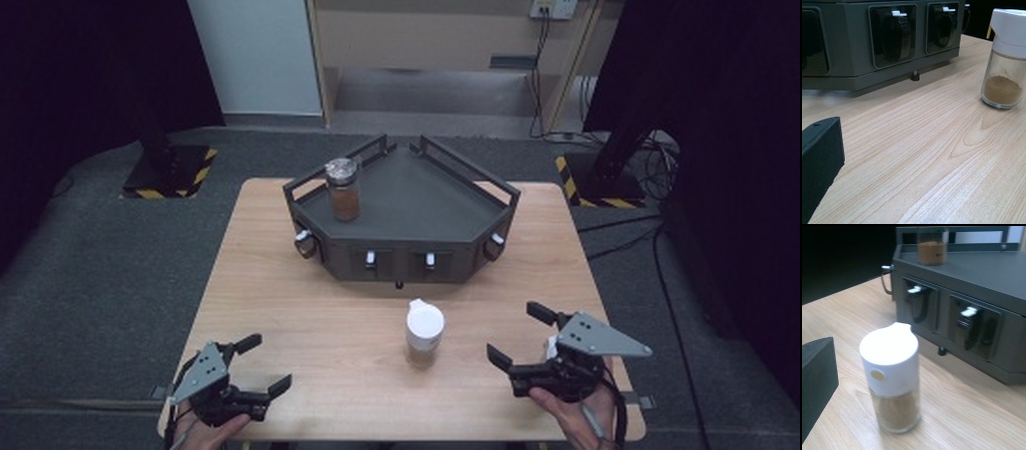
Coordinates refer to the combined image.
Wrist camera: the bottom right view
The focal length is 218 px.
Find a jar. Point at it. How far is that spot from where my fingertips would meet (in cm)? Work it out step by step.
Where the fingertips would meet: pixel (935, 342), depth: about 11.2 cm
Jar: pixel (891, 375), depth: about 22.1 cm
Forward = object depth - fingertip depth = 22.1 - 11.2 = 10.9 cm
Right of the fingertips: about -3.6 cm
Down from the fingertips: about 4.0 cm
Straight-line distance = sqrt(forward^2 + right^2 + down^2) = sqrt(10.9^2 + (-3.6)^2 + 4.0^2) = 12.2 cm
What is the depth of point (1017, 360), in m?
0.289
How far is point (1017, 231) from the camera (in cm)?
153.5
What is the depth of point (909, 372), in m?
0.231
